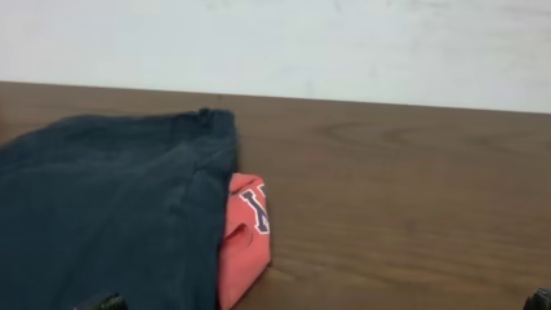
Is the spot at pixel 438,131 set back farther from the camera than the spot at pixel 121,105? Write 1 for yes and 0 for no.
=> 0
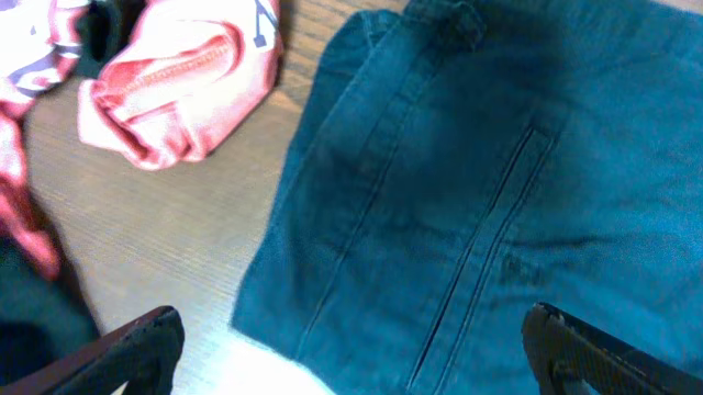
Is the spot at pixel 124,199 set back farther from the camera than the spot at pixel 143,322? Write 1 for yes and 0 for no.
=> 1
